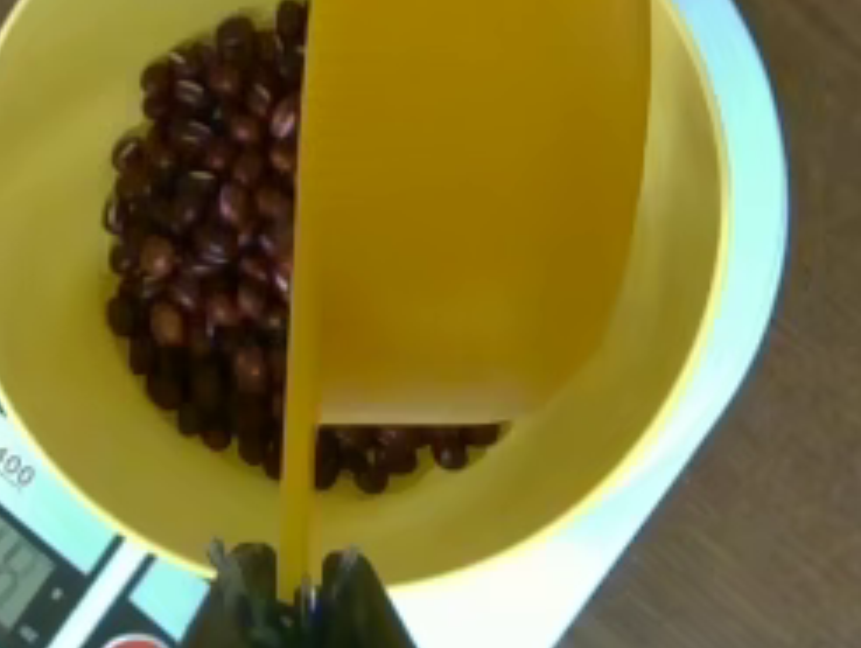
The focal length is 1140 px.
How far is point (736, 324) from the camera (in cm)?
21.2
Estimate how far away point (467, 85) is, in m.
0.102
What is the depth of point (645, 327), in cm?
17.9
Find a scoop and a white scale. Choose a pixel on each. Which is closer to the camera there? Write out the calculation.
Scoop: pixel (474, 127), depth ≈ 10.1 cm
White scale: pixel (8, 607), depth ≈ 23.5 cm
Compare the depths: 10.1 < 23.5
Closer to the camera: scoop
